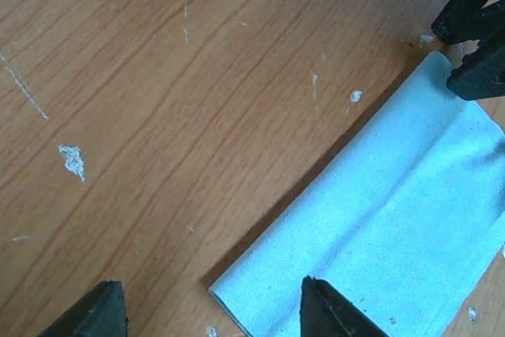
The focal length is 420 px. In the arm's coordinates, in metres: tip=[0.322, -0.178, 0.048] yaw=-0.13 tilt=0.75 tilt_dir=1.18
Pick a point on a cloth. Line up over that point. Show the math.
Cloth: pixel (402, 222)
Going straight down, the gripper lands at: (184, 299)
Gap right in the picture ≈ 0.080 m
Gap up in the picture ≈ 0.026 m
Picture right, in the arm's axes = (cos(yaw), sin(yaw)) = (cos(-0.13), sin(-0.13)) = (0.992, -0.130)
Picture up, in the arm's axes = (-sin(yaw), cos(yaw)) = (0.130, 0.992)
Move = gap right × picture right + gap up × picture up = 0.080 × (0.992, -0.130) + 0.026 × (0.130, 0.992) = (0.083, 0.015) m
New position = tip + move = (0.322, -0.178) + (0.083, 0.015) = (0.405, -0.163) m
Length of the move = √(0.083² + 0.015²) = 0.084 m
Lined up before moving (within 0.02 m)? 0.084 ≥ 0.02, so no
